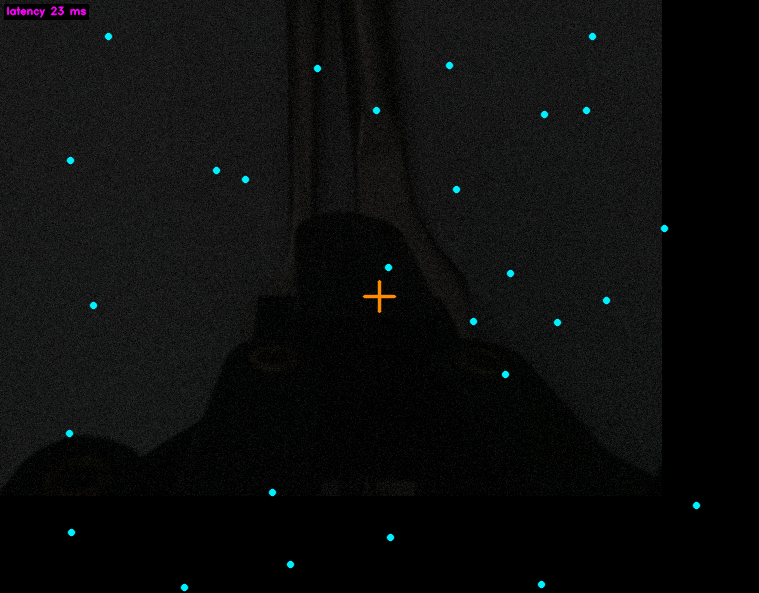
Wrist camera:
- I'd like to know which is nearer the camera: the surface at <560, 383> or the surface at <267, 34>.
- The surface at <560, 383>, by the look of it.
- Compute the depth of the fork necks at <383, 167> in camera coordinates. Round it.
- The fork necks at <383, 167> sits about 12 centimeters away.
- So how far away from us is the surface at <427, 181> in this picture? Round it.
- Approximately 13 centimeters.
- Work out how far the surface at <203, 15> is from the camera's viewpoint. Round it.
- I'd say 14 centimeters.
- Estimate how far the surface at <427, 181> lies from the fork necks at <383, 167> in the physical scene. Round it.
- Just about 1 centimeter.
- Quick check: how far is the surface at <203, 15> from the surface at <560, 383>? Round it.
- Looks like 11 centimeters.
